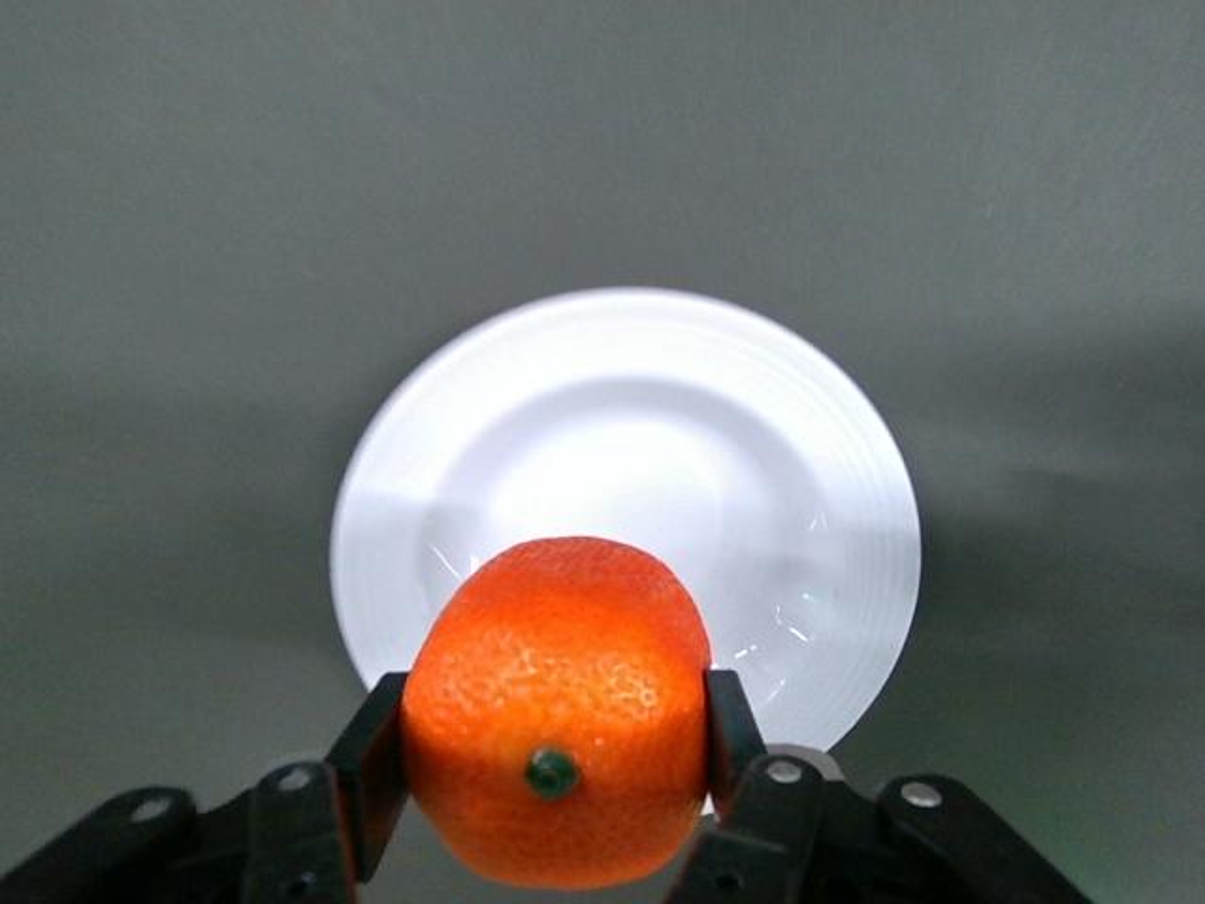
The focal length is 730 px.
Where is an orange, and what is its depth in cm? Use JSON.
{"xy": [558, 739], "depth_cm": 12.8}
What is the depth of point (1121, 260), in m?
0.281
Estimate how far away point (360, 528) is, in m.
0.273
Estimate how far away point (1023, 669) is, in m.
0.334
